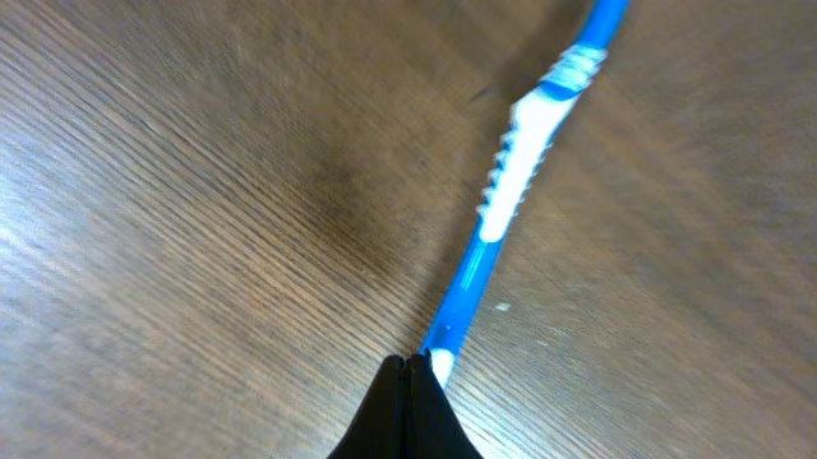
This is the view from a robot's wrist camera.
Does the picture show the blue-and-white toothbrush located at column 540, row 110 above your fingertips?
Yes.
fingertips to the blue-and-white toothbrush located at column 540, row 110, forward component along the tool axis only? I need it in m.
Close to 0.032 metres.
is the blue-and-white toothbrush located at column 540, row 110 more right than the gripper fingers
Yes
